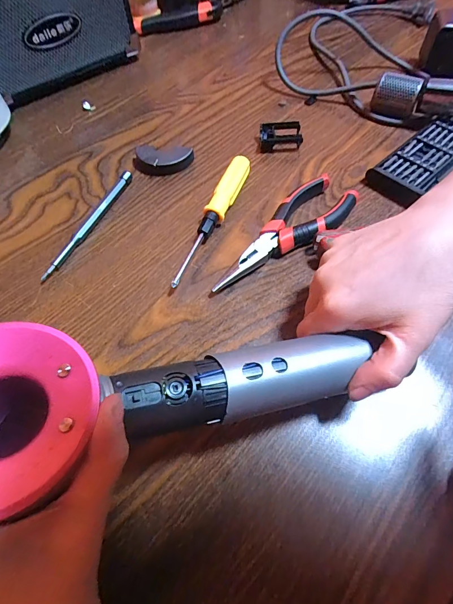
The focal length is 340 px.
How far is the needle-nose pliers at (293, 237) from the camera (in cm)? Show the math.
Edge pixels: (212, 288), (357, 199)
Real size parallel to the image plane ≈ 14.8 cm
Size in pixels = √((357 - 212)² + (288 - 199)²) = 170 px
Distance = focal length × real size / size in pixels = 340 × 14.8 / 170 = 29.6 cm
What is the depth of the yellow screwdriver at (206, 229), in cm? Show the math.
Edge pixels: (246, 157), (171, 288)
Real size parallel to the image plane ≈ 13.6 cm
Size in pixels = √((246 - 171)² + (288 - 157)²) = 151 px
Distance = focal length × real size / size in pixels = 340 × 13.6 / 151 = 30.6 cm
